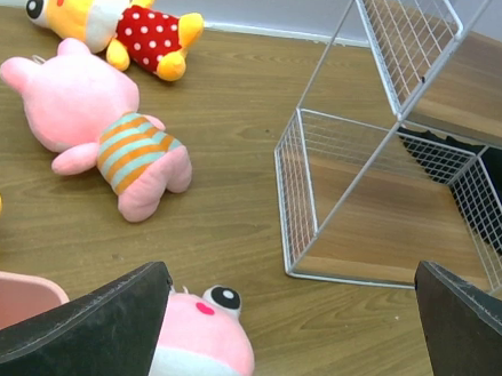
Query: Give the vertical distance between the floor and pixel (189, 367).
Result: 85 millimeters
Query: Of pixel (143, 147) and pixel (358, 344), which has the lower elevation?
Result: pixel (358, 344)
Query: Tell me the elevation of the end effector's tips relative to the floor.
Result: 293 millimeters
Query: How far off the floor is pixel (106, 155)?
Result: 52 millimeters
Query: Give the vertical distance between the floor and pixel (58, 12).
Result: 45 millimeters
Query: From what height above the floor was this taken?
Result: 414 millimeters
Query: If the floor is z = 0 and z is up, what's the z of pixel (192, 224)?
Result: 0 millimeters
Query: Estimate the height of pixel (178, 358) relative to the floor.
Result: 87 millimeters
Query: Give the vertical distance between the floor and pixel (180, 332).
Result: 89 millimeters
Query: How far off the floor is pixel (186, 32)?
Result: 62 millimeters
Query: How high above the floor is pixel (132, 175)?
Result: 56 millimeters
